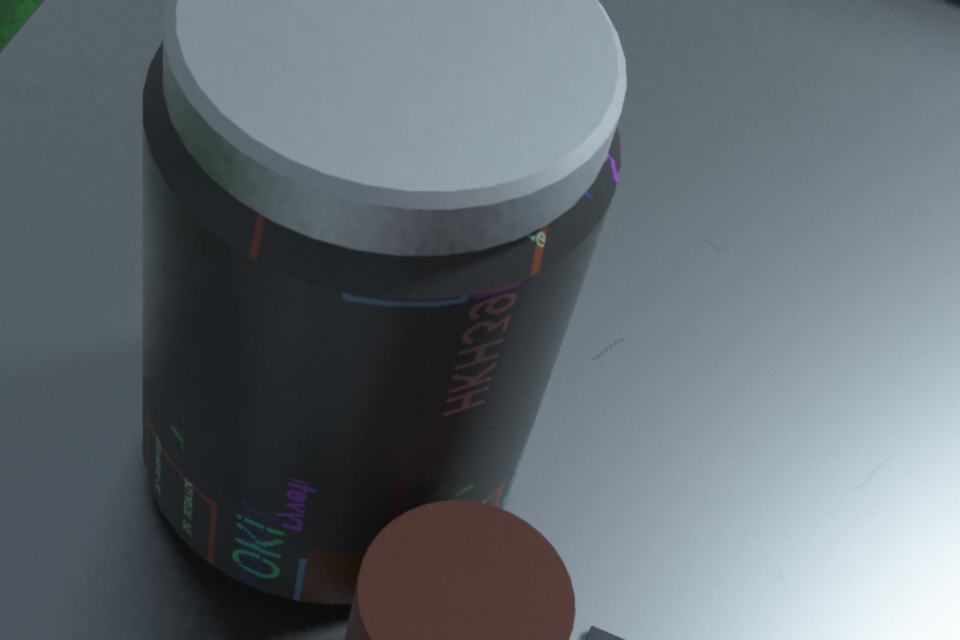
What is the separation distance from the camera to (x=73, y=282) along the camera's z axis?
373 millimetres

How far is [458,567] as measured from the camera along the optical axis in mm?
286

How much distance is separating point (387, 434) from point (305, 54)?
0.234 ft

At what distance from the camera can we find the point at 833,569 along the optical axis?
1.178 ft

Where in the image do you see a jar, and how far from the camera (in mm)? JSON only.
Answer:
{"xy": [360, 261], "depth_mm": 243}

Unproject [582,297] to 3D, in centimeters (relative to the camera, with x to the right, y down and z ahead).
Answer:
(2.7, -0.6, 40.0)

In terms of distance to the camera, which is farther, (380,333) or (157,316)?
(157,316)

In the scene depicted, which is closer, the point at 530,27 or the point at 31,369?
the point at 530,27

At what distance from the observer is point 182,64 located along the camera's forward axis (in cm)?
24.2

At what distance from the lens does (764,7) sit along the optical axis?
1.619ft

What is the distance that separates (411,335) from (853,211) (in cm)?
22.5

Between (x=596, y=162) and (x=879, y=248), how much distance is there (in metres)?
0.202

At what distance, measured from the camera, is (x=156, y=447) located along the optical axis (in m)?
0.317

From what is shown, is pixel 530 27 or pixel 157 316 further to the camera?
pixel 157 316

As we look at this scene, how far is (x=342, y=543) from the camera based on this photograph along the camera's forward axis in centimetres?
30.4

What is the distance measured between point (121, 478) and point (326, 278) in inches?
4.76

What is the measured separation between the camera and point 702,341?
397mm

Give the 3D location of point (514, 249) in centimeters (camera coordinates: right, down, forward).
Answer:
(0.6, -1.2, 25.1)
